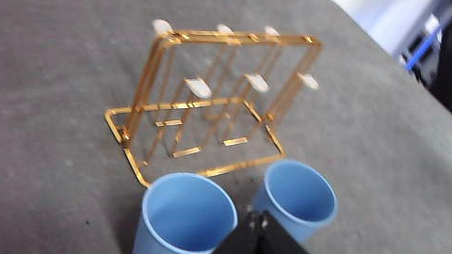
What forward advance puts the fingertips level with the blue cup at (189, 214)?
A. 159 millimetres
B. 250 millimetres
B. 250 millimetres
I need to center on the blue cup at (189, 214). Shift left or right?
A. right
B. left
B. left
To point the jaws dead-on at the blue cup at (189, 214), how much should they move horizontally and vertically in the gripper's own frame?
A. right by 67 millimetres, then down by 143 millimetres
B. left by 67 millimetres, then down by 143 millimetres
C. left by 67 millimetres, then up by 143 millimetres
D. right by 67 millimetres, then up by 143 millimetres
B. left by 67 millimetres, then down by 143 millimetres
